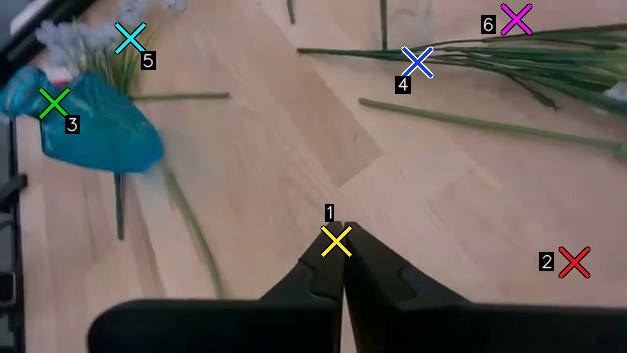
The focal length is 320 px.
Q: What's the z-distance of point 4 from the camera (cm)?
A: 26.5
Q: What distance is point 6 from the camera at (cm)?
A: 25.1
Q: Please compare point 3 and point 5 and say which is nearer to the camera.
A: point 3
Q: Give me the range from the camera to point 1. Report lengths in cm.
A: 8.6
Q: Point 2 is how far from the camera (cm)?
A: 18.8
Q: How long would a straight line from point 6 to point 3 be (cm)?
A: 38.5
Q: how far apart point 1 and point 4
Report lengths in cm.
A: 22.7
